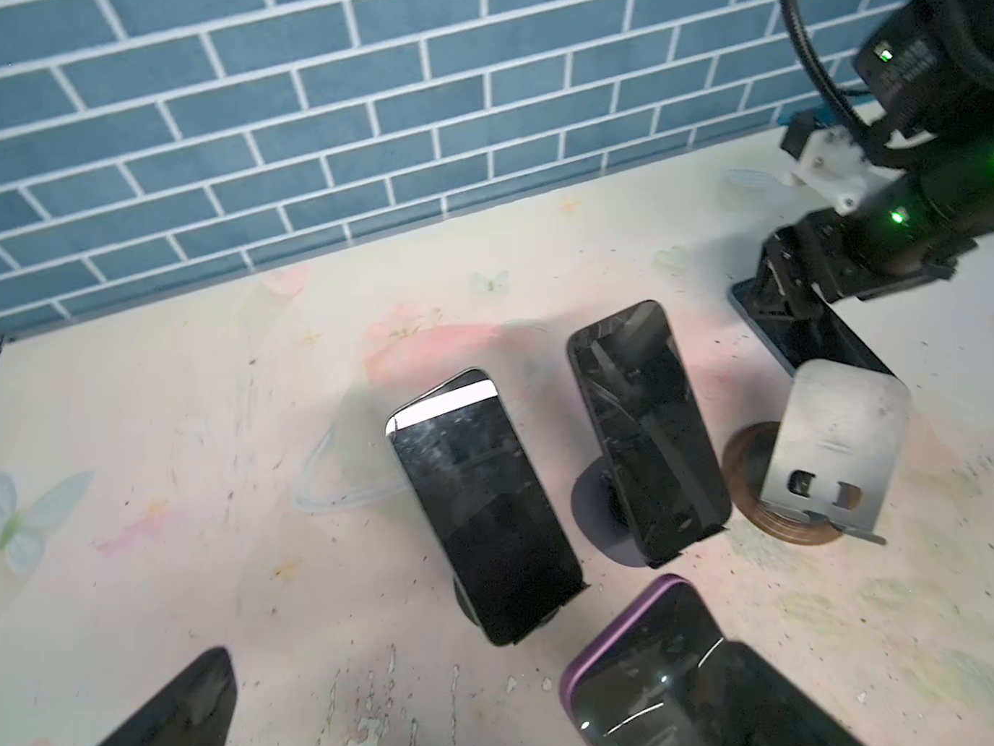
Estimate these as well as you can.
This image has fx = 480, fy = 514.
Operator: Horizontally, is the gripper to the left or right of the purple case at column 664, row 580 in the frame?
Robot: left
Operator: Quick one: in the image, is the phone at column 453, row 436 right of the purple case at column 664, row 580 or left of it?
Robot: left
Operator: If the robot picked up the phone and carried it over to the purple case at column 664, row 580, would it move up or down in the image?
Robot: down
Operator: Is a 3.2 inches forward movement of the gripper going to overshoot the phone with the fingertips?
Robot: no
